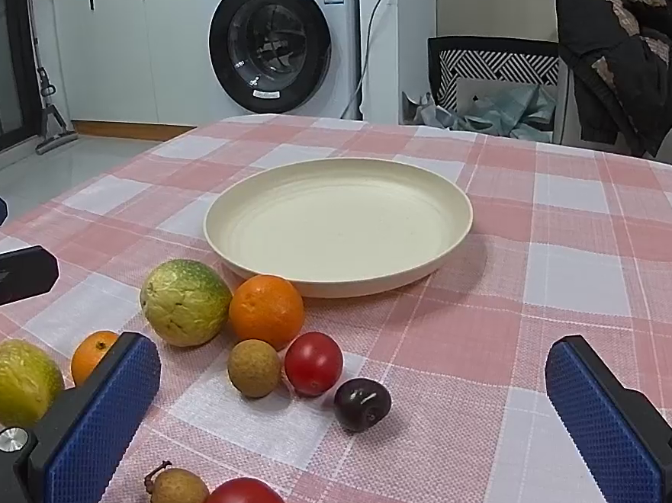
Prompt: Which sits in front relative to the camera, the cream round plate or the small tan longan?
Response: small tan longan

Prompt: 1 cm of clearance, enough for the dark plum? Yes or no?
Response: no

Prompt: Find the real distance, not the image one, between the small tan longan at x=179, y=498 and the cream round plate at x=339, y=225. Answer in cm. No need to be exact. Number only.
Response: 25

